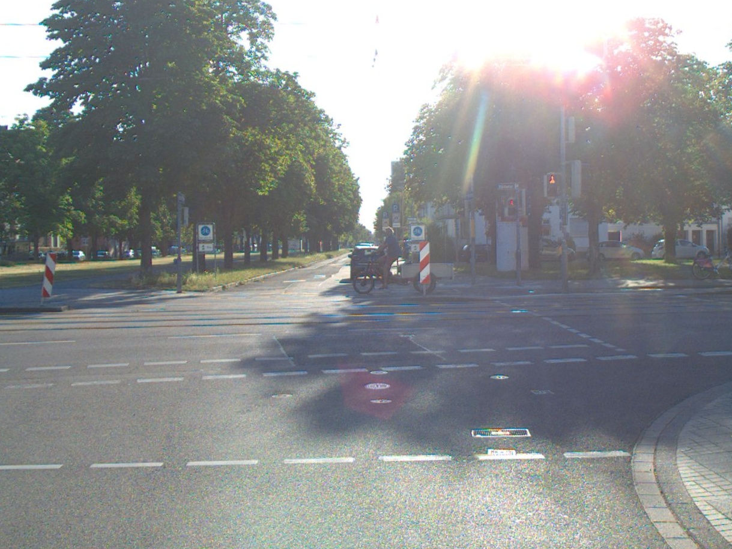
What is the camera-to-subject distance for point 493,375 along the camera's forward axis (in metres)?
11.0

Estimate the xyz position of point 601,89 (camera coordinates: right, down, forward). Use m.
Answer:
(8.06, -6.05, 32.65)

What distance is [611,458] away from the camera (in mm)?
6987

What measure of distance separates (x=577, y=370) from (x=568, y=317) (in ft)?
20.8

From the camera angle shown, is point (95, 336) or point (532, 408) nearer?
point (532, 408)

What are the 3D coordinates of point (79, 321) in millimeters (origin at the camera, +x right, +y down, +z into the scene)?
(-5618, 883, 19440)

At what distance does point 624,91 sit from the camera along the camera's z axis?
107ft

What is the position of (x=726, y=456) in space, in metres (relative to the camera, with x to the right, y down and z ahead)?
(2.59, 1.24, 6.84)

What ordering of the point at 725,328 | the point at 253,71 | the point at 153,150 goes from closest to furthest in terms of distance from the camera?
1. the point at 725,328
2. the point at 153,150
3. the point at 253,71

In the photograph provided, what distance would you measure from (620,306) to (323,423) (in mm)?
12819

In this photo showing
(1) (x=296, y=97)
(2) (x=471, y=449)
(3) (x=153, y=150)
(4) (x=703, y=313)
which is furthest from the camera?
(1) (x=296, y=97)

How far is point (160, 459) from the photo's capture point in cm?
725

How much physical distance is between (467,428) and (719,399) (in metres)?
2.82

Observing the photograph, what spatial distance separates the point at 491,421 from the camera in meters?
8.45

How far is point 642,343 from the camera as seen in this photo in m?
13.5

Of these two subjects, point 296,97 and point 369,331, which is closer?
point 369,331

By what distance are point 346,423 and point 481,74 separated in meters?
37.4

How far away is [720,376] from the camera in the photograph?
10.7m

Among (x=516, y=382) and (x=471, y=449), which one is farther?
(x=516, y=382)

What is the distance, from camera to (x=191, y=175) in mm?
41826

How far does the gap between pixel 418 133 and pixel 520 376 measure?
45.9 m

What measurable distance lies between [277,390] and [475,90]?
3629cm

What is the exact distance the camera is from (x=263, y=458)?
7.18 metres
